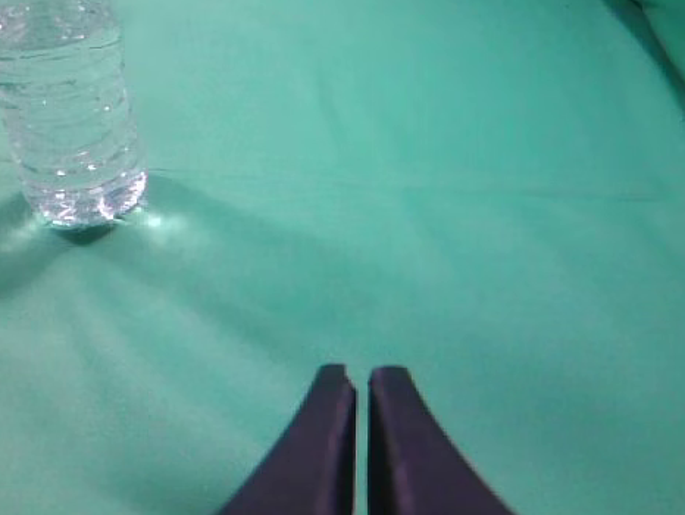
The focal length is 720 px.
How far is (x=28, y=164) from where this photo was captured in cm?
32.6

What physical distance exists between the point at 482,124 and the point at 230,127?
15.2 centimetres

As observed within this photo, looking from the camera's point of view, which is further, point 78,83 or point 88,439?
point 78,83

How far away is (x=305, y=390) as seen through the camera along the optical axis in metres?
0.286

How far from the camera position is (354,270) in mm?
336

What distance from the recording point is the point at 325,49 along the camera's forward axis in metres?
0.506

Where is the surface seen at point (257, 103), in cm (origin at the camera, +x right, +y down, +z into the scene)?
(-5.3, -9.7, 44.9)

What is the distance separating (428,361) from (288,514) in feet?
0.738

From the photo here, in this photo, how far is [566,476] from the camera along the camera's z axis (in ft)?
0.850

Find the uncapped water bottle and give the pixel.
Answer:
[56,66]

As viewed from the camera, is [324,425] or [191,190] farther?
[191,190]

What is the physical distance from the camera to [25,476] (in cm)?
26.2

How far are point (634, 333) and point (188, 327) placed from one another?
0.618ft

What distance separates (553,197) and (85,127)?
0.764 ft

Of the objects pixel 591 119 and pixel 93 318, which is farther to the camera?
pixel 591 119

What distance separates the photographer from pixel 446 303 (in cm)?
32.0

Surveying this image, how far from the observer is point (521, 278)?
0.331 m

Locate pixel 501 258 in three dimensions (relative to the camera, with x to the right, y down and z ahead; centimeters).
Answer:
(7.6, 0.0, 34.2)
